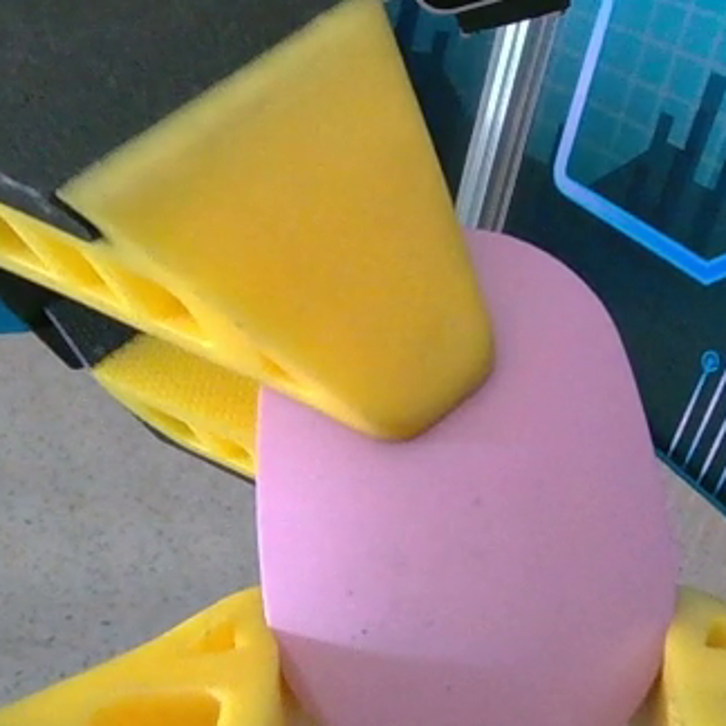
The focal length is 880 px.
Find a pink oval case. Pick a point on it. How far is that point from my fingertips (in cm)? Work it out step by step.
Where the fingertips would meet: pixel (475, 648), depth: about 9.3 cm
Pink oval case: pixel (471, 576), depth: about 8.1 cm
Forward = object depth - fingertip depth = 8.1 - 9.3 = -1.2 cm
Right of the fingertips: about -0.1 cm
Down from the fingertips: about -1.1 cm
Distance = sqrt(forward^2 + right^2 + down^2) = sqrt((-1.2)^2 + (-0.1)^2 + (-1.1)^2) = 1.6 cm
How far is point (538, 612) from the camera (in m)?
0.080
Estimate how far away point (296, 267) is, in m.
0.079
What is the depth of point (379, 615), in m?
0.079
